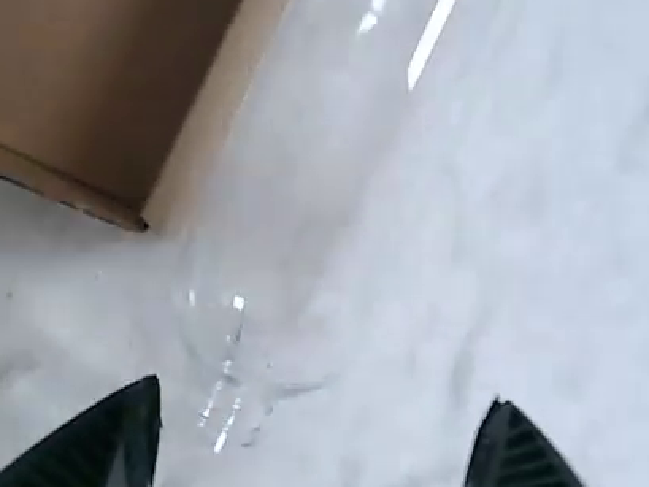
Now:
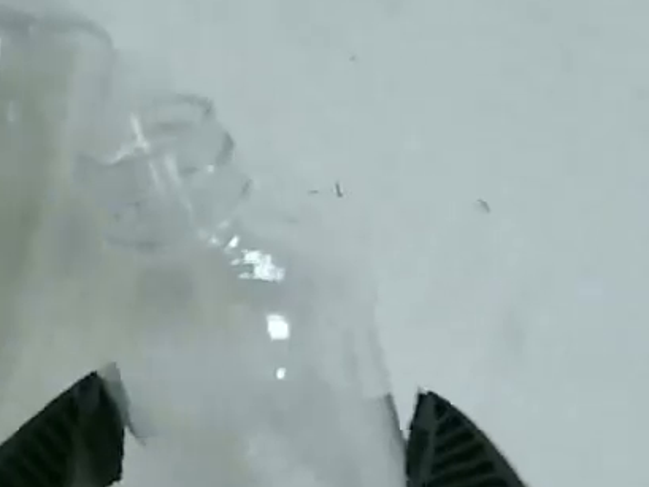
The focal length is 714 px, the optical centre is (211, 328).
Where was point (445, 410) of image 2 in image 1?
on the gripper
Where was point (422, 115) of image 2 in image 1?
out of view
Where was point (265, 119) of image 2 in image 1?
out of view
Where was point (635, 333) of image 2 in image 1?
out of view
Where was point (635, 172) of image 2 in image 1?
out of view
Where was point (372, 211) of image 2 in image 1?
out of view
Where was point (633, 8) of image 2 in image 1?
out of view
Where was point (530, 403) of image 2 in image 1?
out of view
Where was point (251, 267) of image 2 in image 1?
out of view
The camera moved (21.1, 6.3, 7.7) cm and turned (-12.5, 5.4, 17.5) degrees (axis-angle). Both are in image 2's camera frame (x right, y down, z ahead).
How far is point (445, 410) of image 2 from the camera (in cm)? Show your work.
In image 1: it moves with the camera, so can't triangulate
Depth by eye: about 12.5 cm
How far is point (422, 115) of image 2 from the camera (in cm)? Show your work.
In image 1: out of view, so can't triangulate
Depth by eye: about 13.6 cm
